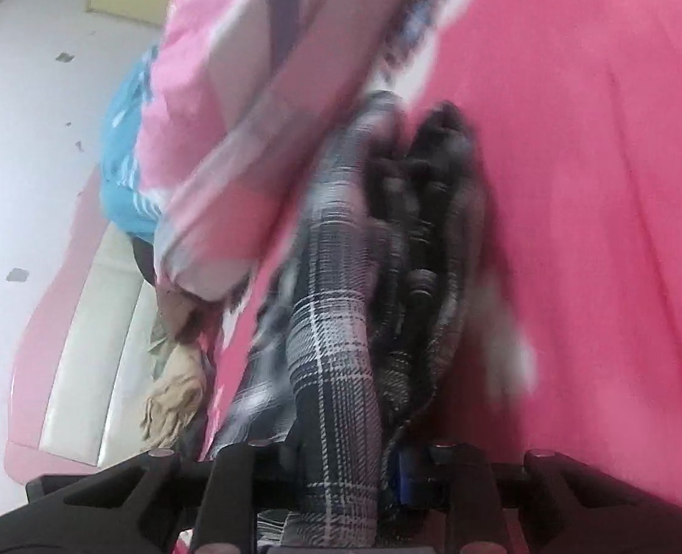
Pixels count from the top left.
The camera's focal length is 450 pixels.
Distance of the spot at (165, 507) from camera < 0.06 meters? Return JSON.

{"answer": false}

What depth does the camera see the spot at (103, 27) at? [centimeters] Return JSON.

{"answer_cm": 190.2}

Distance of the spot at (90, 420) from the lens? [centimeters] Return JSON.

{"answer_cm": 114.0}

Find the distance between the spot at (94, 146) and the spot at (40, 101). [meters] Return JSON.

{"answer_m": 0.383}

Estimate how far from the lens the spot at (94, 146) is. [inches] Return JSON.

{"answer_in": 64.1}

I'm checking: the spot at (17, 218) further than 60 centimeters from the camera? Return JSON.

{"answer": true}

